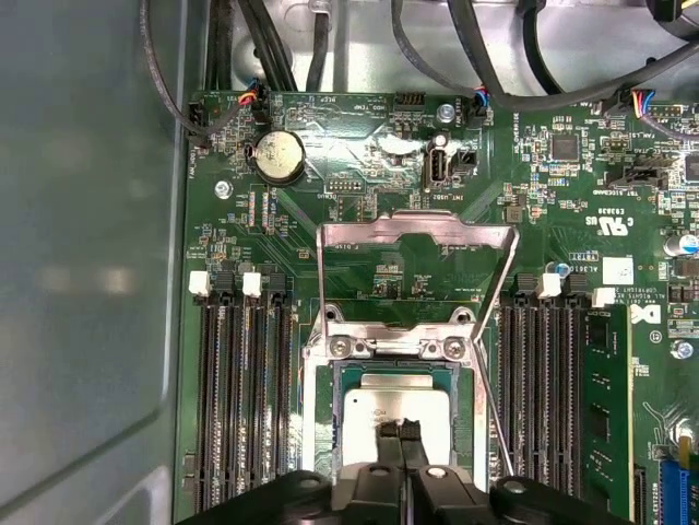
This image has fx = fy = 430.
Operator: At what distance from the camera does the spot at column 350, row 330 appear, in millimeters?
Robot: That's 176 millimeters.
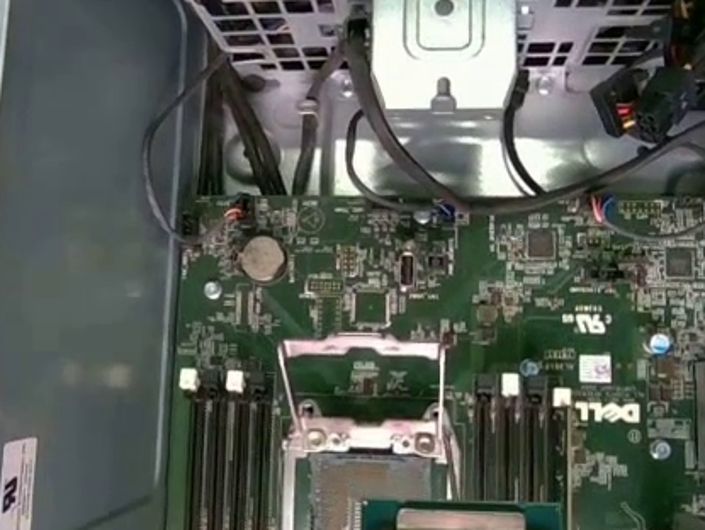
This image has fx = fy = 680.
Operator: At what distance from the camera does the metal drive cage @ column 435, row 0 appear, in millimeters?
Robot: That's 228 millimeters.
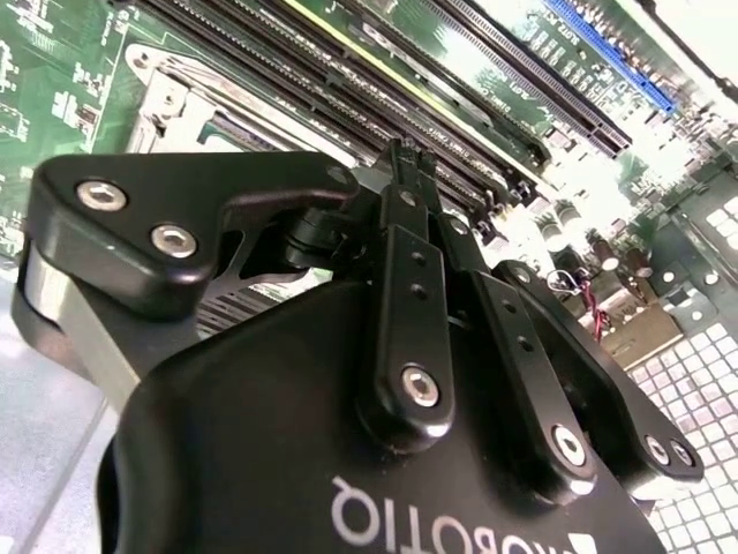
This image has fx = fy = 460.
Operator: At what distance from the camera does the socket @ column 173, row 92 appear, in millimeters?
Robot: That's 147 millimeters.
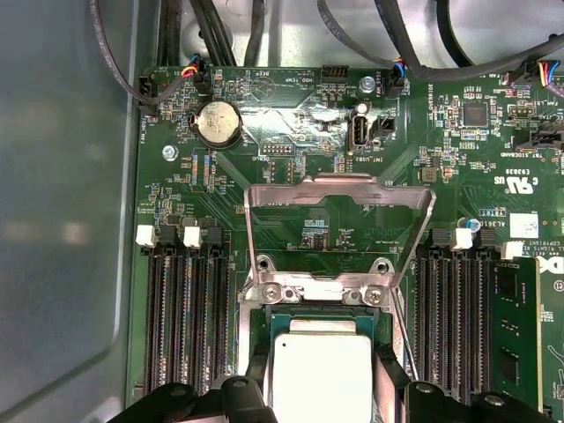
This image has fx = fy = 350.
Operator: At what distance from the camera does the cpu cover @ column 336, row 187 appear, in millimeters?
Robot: That's 107 millimeters.
